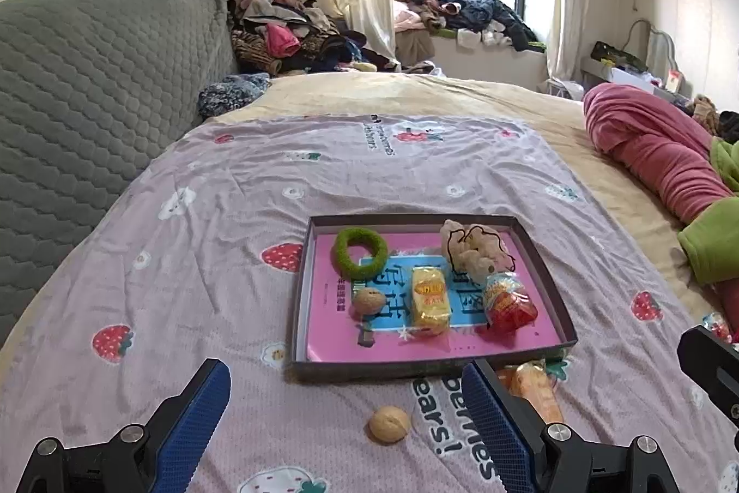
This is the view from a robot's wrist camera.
| the yellow snack pack seen at (x=431, y=307) est. width | 4 cm. |
| depth reading for the red snack pack seen at (x=510, y=307) | 32 cm. |
